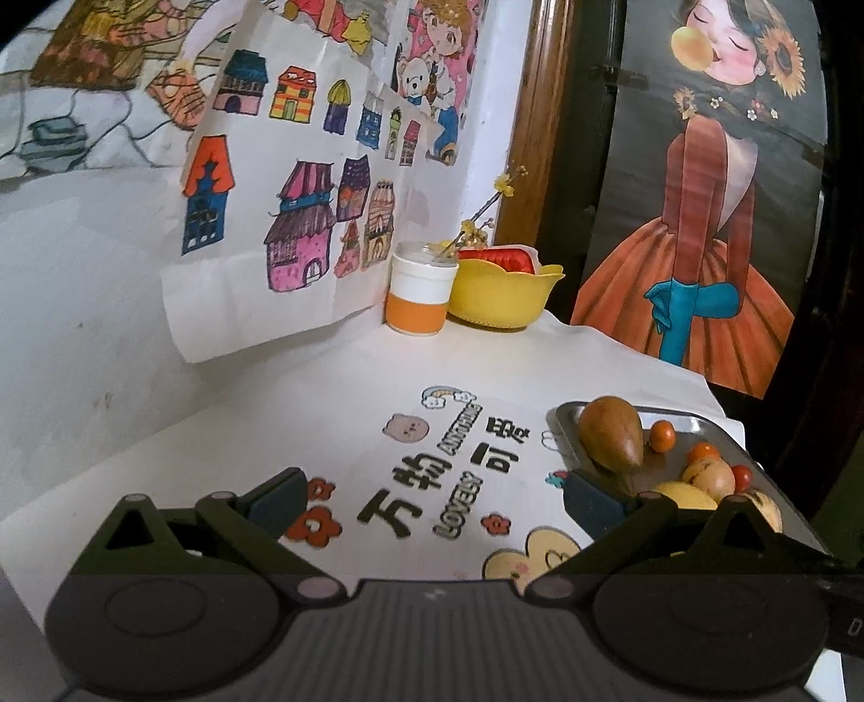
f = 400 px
How big is the white-and-orange jar at (419,294) along its longest side?
a. 55 mm
b. 121 mm
b
Work out which of the tray at (697,422) and the white-and-orange jar at (419,294) is closer to the camera.
a. the white-and-orange jar
b. the tray
b
Which lies at a shorter distance from the camera: the yellow bowl at (505,297) or the brown fruit at (611,438)?
a. the brown fruit
b. the yellow bowl
a
Find the true width of the white-and-orange jar at (419,294).
a. 53 mm
b. 77 mm
b
